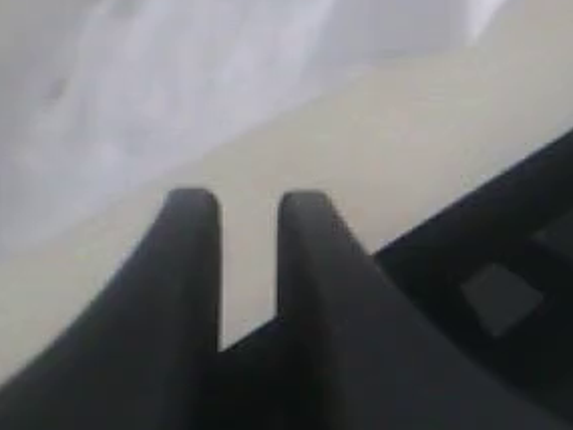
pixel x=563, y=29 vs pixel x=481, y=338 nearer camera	pixel x=563, y=29
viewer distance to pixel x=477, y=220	29.3 cm
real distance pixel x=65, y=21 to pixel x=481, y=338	21.9 cm
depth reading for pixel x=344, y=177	23.0 cm
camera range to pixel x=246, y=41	17.2 cm
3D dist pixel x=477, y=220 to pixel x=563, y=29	6.3 cm
